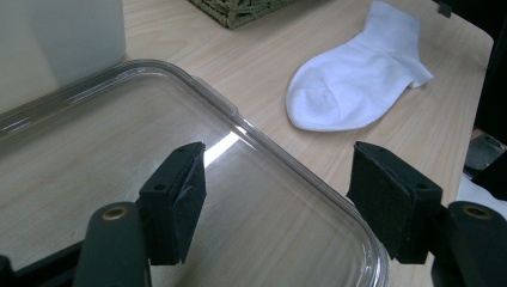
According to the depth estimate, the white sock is 24cm from the camera.
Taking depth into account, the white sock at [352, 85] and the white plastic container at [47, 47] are 22cm apart.
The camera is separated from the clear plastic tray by 14cm.
